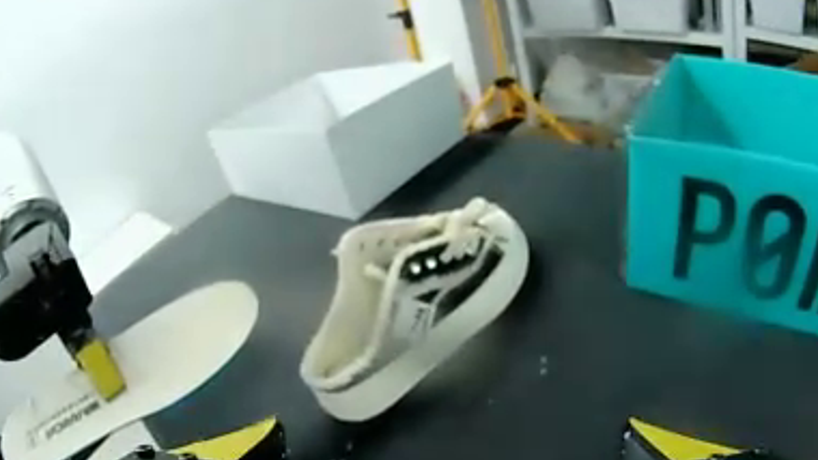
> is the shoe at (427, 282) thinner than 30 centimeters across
Yes
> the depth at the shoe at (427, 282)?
Around 368 millimeters
